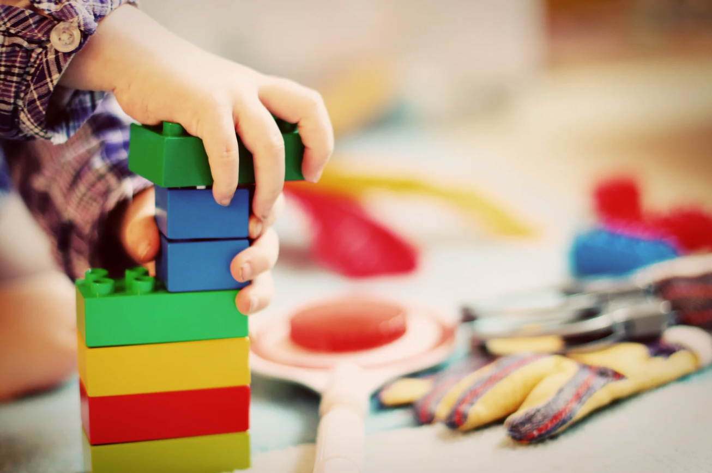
> What's the distance from my viewpoint to the red toy block @ x=164, y=414? (in inches) Number only.
16.9
> depth from camera for the green block with studs @ x=191, y=157
(in inches) Number only.
16.1
> i need the depth for the yellow toy block @ x=163, y=366
(in inches) Number only.
16.8
> Tell me the distance between the green block with studs @ x=191, y=157 and the red toy block @ x=164, y=414. (in inches) Number only.
4.1
> Compute the real length of the green block with studs @ x=191, y=157. (in inches) Number only.
2.6
